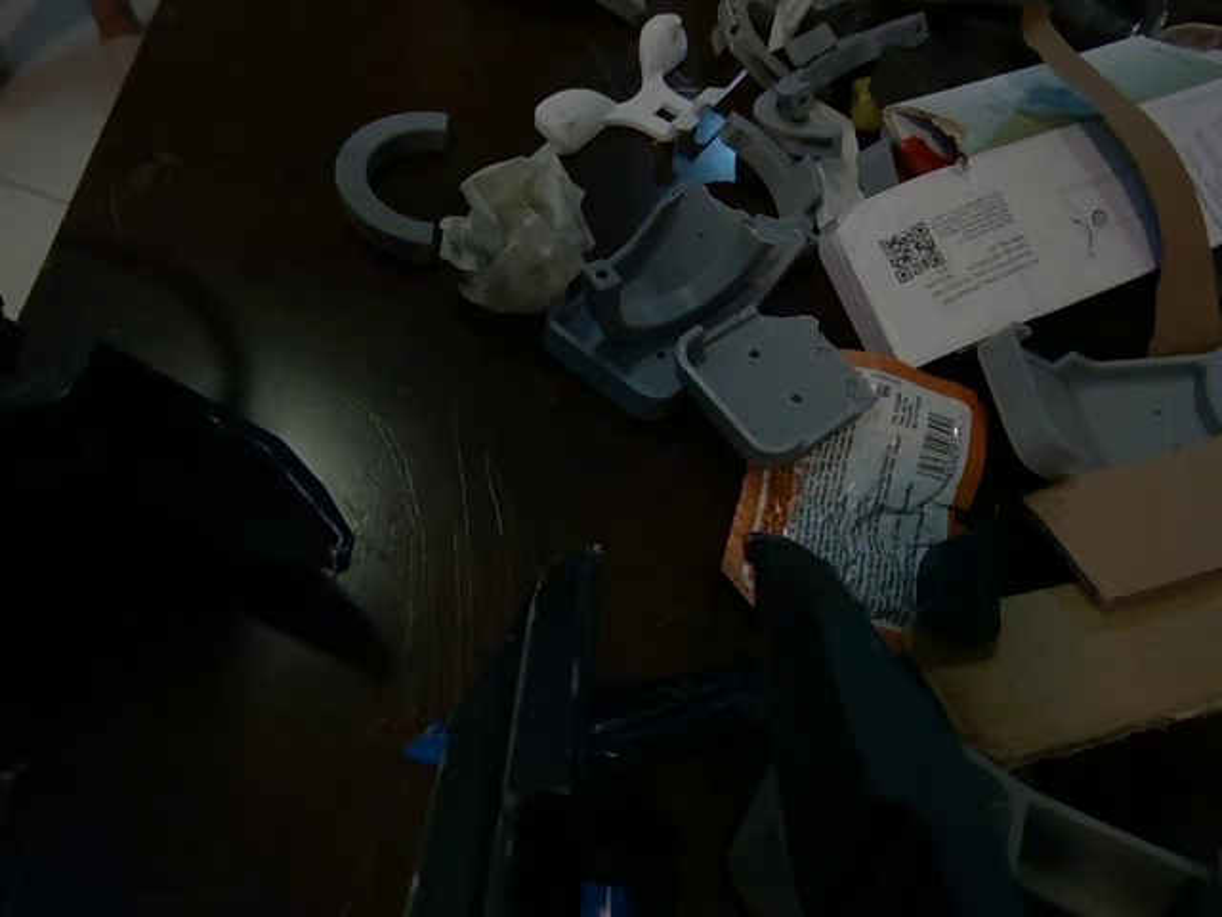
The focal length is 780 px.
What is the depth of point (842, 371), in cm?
22.1
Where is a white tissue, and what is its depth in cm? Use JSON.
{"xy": [520, 243], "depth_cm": 21.6}
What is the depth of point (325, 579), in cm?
18.6
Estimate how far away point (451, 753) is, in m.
0.074
